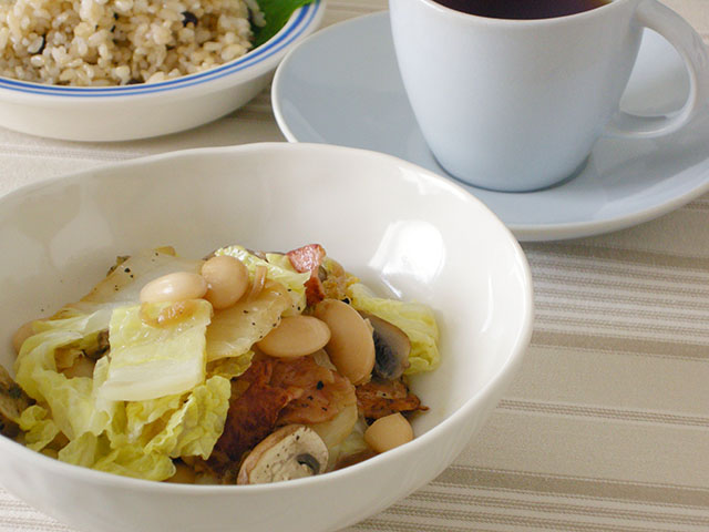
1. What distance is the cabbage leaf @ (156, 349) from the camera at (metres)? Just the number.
0.362
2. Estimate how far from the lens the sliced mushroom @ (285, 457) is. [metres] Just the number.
0.345
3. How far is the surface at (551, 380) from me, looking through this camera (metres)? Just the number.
0.438
